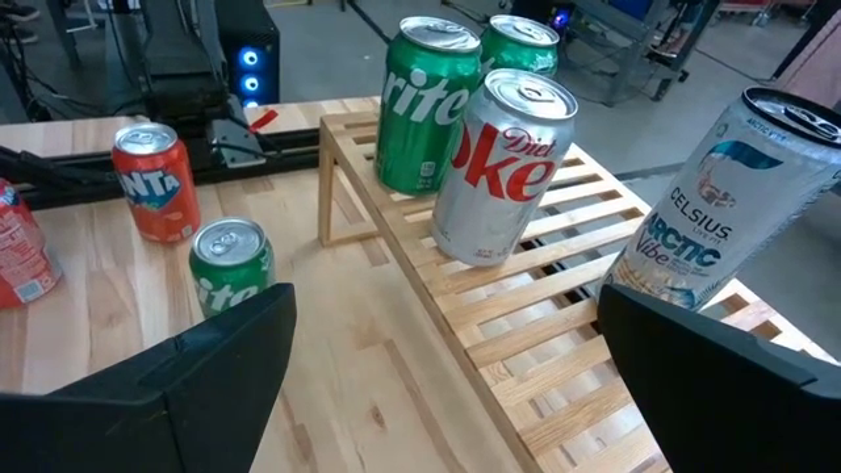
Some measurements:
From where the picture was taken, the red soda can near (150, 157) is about 402 millimeters away.
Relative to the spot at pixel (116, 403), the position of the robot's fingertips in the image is higher.
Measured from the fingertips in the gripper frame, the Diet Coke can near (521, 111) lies 43 millimeters right, 37 millimeters up and 135 millimeters forward.
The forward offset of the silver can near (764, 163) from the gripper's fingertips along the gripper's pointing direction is 94 millimeters.
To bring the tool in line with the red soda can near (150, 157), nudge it left.
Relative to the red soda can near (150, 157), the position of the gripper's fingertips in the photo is lower.
